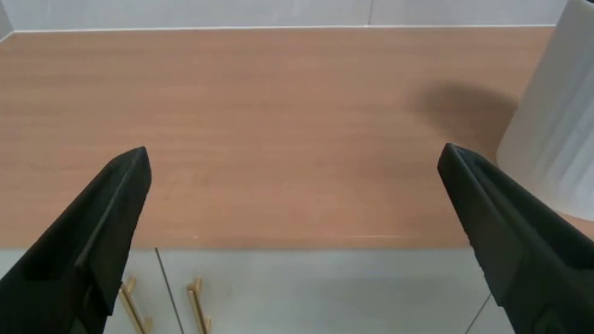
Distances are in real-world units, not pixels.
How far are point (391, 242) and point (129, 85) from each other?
490 millimetres

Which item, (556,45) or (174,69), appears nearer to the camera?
(556,45)

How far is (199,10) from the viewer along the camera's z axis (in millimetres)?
809

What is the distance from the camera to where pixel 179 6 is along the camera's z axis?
2.632 ft

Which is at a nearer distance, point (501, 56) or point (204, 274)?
point (204, 274)

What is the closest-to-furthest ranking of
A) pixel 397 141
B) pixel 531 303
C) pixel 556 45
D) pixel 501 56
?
1. pixel 531 303
2. pixel 556 45
3. pixel 397 141
4. pixel 501 56

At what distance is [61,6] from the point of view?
2.555 ft

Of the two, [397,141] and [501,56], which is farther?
[501,56]

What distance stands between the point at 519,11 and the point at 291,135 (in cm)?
65.9

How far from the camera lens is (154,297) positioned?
1.461ft

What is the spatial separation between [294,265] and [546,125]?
0.968ft

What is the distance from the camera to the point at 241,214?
1.363ft

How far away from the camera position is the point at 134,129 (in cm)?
52.8

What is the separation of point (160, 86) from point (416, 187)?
432 mm

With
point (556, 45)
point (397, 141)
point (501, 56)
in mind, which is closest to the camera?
point (556, 45)

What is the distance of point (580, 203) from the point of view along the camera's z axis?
0.414 m

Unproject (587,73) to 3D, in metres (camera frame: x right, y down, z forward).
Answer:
(0.258, -0.083, 0.363)

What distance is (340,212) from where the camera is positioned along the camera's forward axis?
0.424 meters

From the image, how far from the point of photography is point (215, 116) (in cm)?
56.5

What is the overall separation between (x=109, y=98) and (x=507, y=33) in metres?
0.815

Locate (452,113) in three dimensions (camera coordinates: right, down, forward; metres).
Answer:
(0.232, -0.079, 0.599)

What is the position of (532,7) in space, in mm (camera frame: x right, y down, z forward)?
(505, -342, 869)

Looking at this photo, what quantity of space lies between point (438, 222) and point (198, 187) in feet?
0.876
